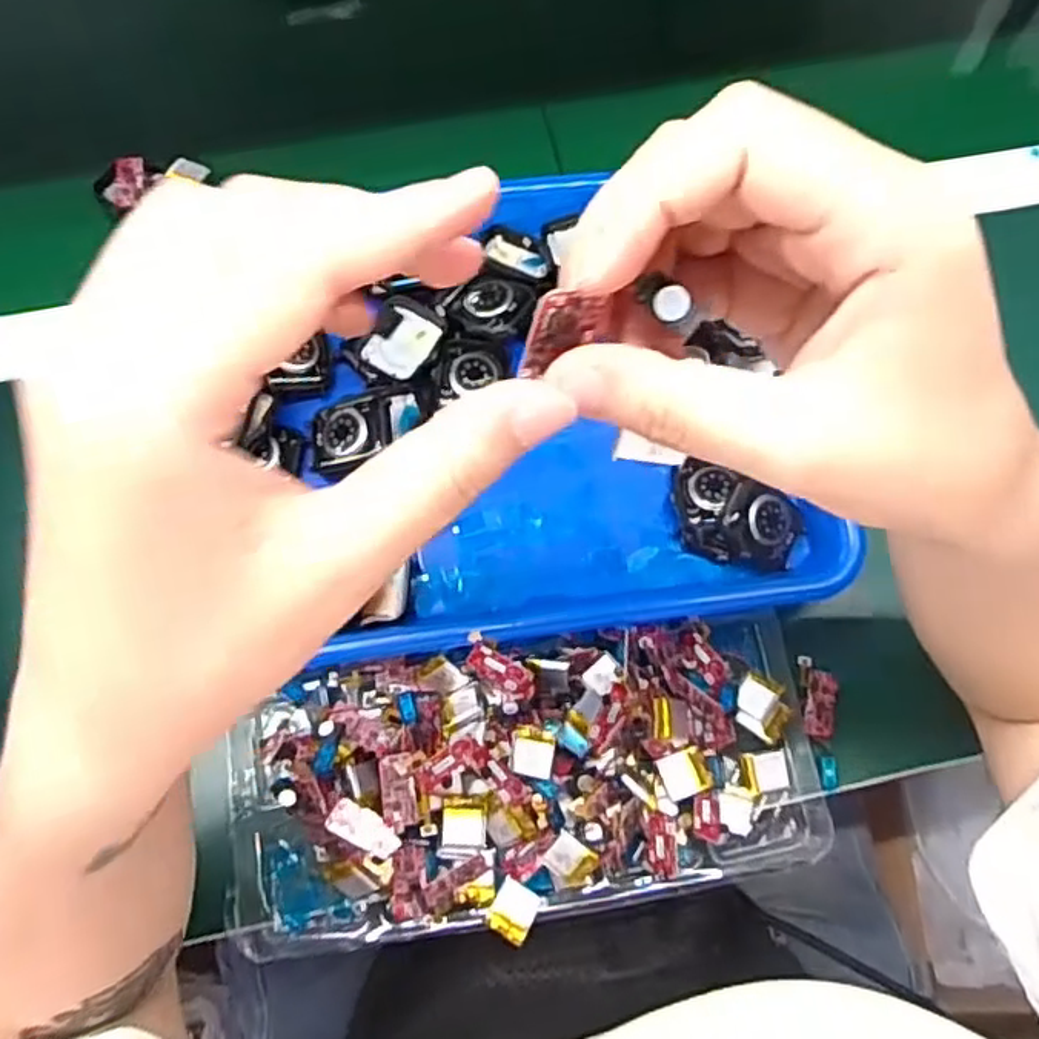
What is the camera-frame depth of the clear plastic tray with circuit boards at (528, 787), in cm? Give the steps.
Edges: (232, 818), (809, 742)
Actual span across the line of sight ≈ 25.6 cm
Apparent span = √((809 − 232)² + (818 − 742)²) = 582 px
Focal length ≈ 870 px
Distance from the camera = focal length × actual span ÷ apparent span = 870 × 25.6 ÷ 582 = 38.3 cm
